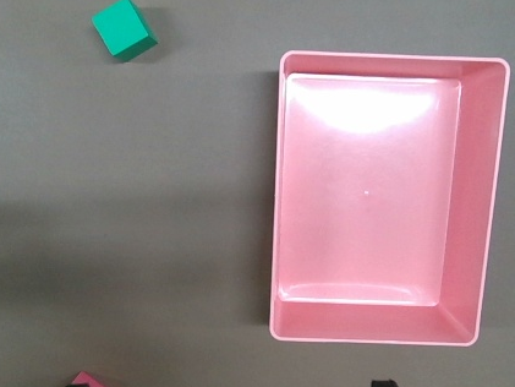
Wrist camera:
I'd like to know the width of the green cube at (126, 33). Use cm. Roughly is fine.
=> 5
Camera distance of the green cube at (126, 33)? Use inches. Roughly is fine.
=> 21
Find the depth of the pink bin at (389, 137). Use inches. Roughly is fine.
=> 24
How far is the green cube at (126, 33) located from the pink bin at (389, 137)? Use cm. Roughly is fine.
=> 34
